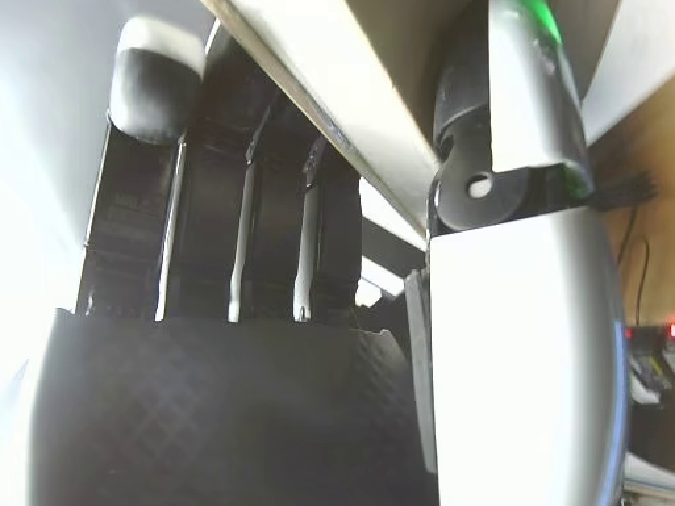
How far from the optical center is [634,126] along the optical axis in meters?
0.93

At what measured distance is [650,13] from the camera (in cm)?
36.1

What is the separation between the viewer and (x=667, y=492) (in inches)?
34.60

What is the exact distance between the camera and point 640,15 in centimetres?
36.4

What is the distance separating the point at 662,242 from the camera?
76.1 cm
